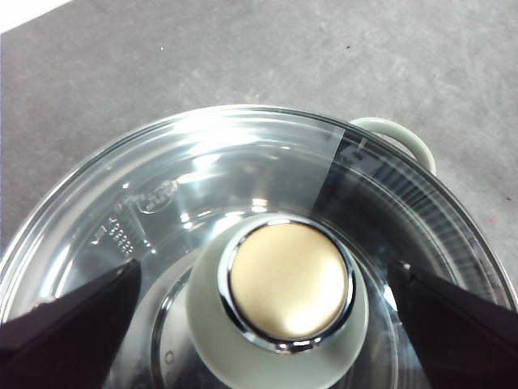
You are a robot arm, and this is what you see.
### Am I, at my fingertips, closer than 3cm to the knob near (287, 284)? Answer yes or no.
Yes

